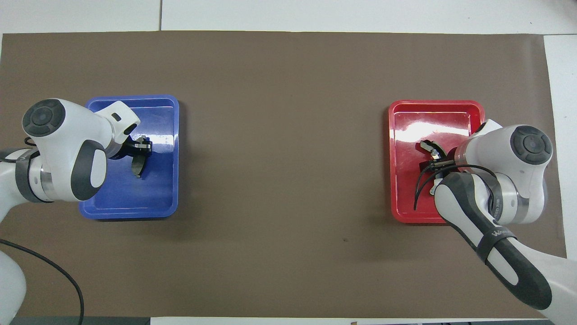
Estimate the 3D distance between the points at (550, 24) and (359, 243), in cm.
85.5
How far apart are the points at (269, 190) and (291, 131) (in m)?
0.179
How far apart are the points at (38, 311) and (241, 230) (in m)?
0.568
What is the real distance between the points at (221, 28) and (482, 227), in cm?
82.3
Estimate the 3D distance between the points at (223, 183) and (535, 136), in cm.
68.6
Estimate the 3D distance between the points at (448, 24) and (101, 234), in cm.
115.5
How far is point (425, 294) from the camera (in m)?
0.815
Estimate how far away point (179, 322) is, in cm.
81.2
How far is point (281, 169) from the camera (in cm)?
85.4
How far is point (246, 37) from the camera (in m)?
0.893
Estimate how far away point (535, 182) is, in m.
0.516
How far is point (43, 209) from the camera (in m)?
0.844
